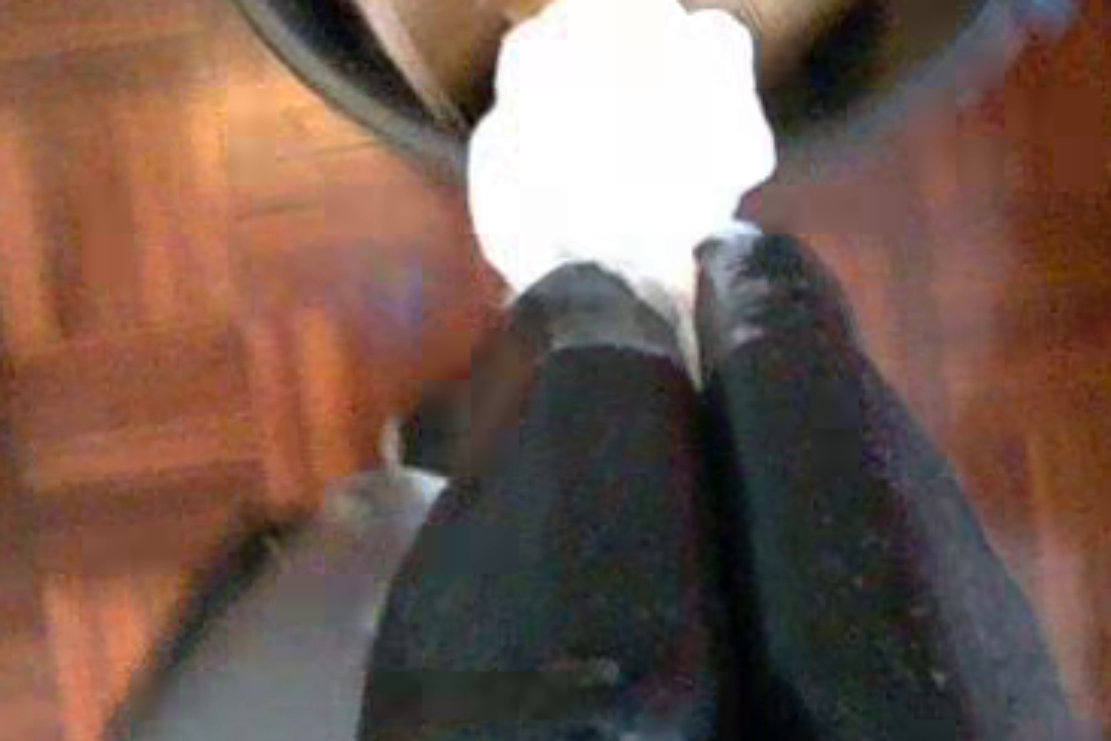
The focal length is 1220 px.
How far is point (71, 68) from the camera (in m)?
0.659
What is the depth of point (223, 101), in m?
0.663
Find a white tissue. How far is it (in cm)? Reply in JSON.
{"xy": [620, 150], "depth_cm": 10.1}
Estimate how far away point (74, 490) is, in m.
0.654
